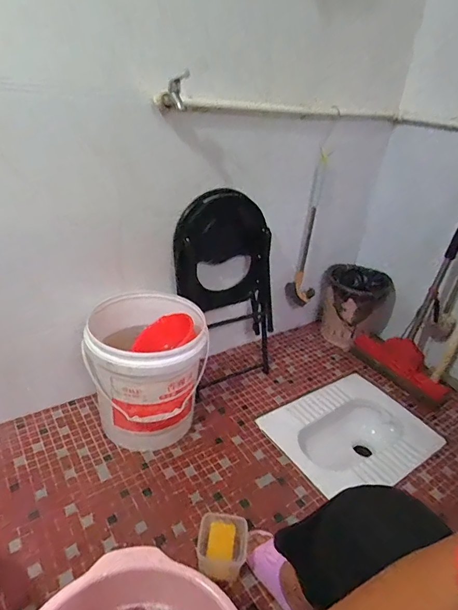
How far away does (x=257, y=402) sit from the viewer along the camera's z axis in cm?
131.4

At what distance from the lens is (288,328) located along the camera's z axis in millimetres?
1663

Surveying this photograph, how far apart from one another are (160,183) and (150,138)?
12.0 centimetres

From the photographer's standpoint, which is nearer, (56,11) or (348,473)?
(56,11)

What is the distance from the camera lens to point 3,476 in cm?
100.2

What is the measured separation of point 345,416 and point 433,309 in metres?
0.49

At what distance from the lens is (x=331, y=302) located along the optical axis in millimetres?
1529

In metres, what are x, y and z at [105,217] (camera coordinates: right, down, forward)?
(-0.333, -0.237, 1.073)

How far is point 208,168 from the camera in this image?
1140mm

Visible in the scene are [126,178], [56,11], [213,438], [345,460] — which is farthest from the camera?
[345,460]

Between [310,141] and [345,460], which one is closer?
[310,141]

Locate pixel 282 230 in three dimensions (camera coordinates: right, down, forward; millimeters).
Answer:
(190, -268, 1426)

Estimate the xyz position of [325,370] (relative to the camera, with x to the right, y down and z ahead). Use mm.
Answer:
(364, 246, 1508)

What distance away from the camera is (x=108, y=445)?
1.11 m

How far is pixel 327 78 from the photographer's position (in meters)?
1.41

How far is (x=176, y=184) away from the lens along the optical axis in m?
1.10

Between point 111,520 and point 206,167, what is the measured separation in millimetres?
942

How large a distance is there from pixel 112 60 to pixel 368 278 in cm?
115.5

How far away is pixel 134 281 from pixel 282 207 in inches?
22.76

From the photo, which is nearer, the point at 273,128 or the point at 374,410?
the point at 273,128

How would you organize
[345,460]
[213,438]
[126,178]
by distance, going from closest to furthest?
[126,178] < [213,438] < [345,460]

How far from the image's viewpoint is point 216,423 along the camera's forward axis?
1227mm

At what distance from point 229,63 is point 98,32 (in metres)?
0.37
